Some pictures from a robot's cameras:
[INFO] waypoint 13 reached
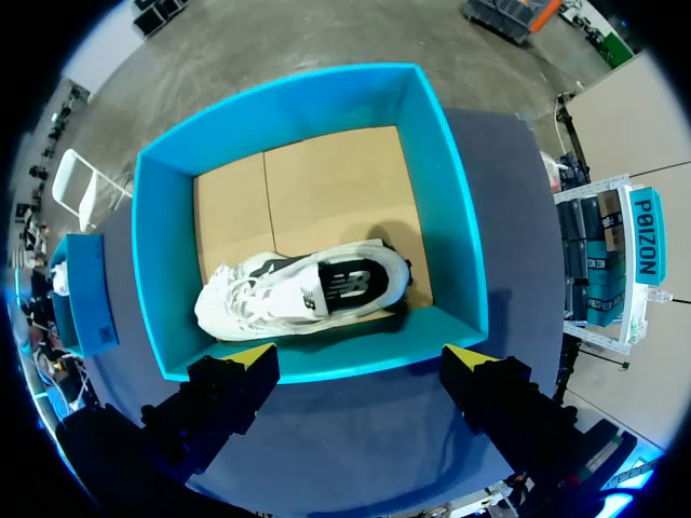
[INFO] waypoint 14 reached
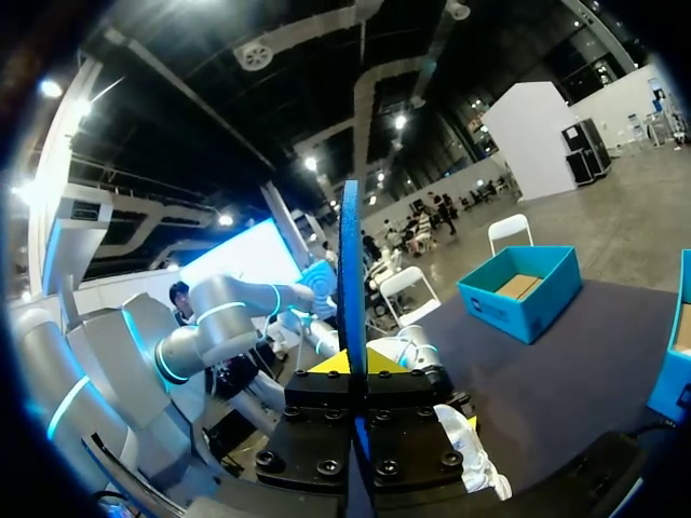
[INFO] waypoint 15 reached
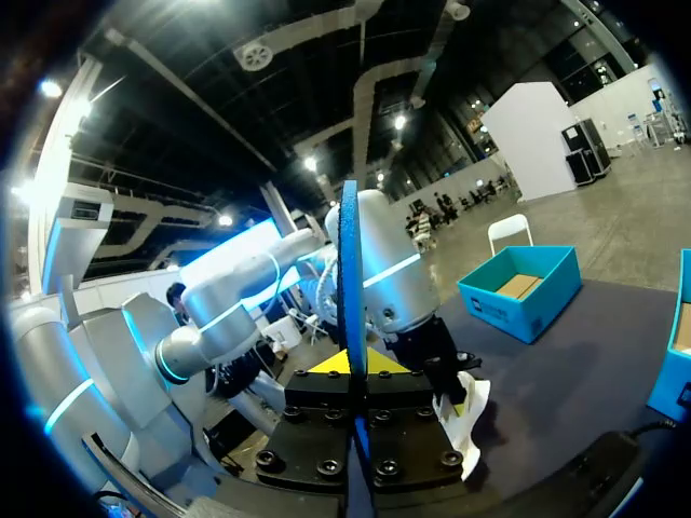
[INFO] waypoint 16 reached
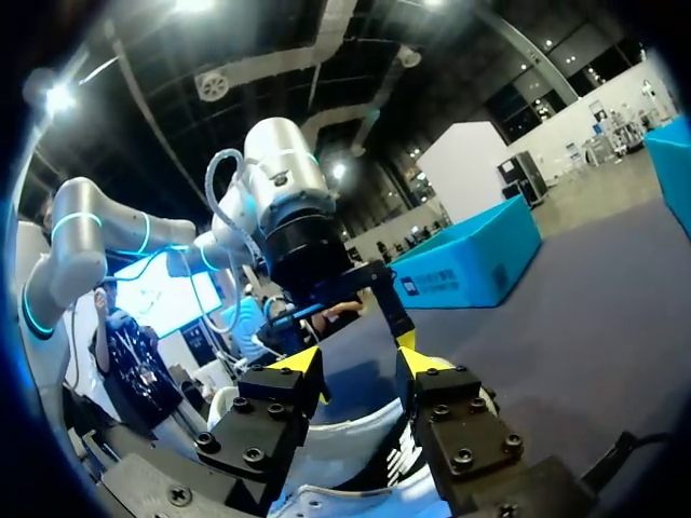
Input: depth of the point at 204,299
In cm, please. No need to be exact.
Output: Its depth is about 149 cm.
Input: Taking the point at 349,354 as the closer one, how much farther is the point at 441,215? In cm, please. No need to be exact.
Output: The point at 441,215 sits 662 cm further back.
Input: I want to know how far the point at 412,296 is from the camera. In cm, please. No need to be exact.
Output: Somewhere near 60 cm.
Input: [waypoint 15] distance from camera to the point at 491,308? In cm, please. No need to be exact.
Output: I'd say 61 cm.
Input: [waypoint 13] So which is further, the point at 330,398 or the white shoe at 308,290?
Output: The point at 330,398 is further.
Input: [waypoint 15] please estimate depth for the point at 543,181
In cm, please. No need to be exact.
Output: The depth is 383 cm.
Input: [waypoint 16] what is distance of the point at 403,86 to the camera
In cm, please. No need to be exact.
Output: The depth is 544 cm.
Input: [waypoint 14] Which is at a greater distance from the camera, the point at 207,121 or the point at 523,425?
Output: The point at 207,121 is further away.
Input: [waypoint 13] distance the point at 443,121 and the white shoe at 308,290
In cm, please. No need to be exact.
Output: Estimated: 21 cm.
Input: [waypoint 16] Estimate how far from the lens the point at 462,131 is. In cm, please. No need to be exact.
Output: Close to 474 cm.
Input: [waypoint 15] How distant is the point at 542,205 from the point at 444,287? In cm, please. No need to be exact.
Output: Close to 307 cm.
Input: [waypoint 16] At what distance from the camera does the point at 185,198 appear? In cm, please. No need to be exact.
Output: I'd estimate 506 cm.
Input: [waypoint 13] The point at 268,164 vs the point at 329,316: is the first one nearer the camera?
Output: No
